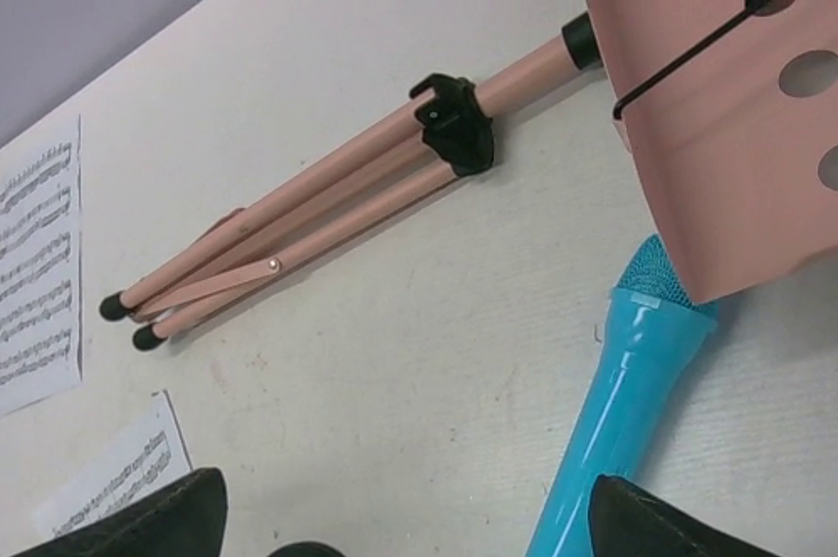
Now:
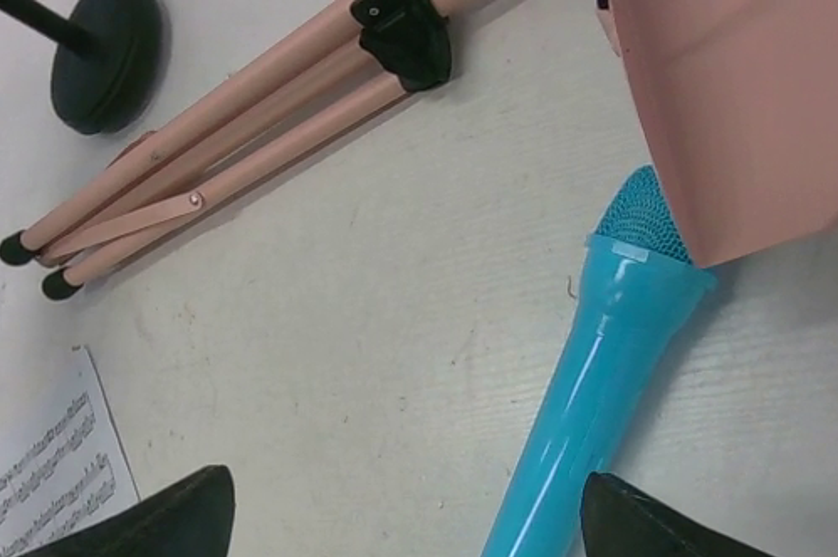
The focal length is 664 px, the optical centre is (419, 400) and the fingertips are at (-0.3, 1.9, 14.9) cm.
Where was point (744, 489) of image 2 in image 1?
[748, 497]
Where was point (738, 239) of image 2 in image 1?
[723, 282]
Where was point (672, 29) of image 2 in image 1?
[671, 131]
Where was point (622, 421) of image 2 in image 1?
[641, 442]
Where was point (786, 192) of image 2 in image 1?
[759, 251]
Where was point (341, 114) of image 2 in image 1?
[401, 194]
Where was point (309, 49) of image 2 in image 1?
[377, 144]
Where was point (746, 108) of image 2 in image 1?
[728, 191]
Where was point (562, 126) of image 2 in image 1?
[588, 203]
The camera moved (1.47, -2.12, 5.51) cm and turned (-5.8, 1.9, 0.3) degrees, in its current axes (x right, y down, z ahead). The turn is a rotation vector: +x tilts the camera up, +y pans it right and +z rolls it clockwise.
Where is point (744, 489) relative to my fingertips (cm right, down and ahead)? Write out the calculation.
Match in image 1: (748, 497)
Lens distortion: small
Corrected for the turn = (748, 497) rotated by (5.8, -1.9, -0.3) degrees = (718, 427)
Shift in y = 427 - 489 = -62 px
Pixels from centre = 427 - 400 = 27 px
Depth = (focal length * move down - pixels from centre * move ahead) / shift = (664 * (-2.12) - 27 * 5.51) / (-62) = (-1407.68 - 148.77) / (-62) = -1556.45 / (-62) = 25.1 cm
Right of the camera ~ 12.5 cm
Down from the camera ~ 3.4 cm
From the fingertips = (right, down, depth) - fingertips = (12.5, 3.4, 25.1) - (-0.3, 1.9, 14.9) = (12.8, 1.5, 10.2) cm
Is that point where the fingertips would close? no
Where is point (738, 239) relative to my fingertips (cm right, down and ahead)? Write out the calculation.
Match in image 1: (723, 282)
Lens distortion: small
Corrected for the turn = (723, 282) rotated by (5.8, -1.9, -0.3) degrees = (703, 212)
Shift in x = 703 - 738 = -35 px
Pixels from centre = 703 - 419 = 284 px
Depth = (focal length * move right - pixels from centre * move ahead) / shift = (664 * 1.47 - 284 * 5.51) / (-35) = (976.08 - 1564.84) / (-35) = -588.76 / (-35) = 16.8 cm
Right of the camera = (x - centre x) * depth / focal length = (738 - 419) * 16.8 / 664 = 8.1 cm
Down from the camera = (y - centre y) * depth / focal length = (239 - 400) * 16.8 / 664 = -4.1 cm
From the fingertips = (right, down, depth) - fingertips = (8.1, -4.1, 16.8) - (-0.3, 1.9, 14.9) = (8.4, -6.0, 1.9) cm
Is that point where the fingertips would close? no
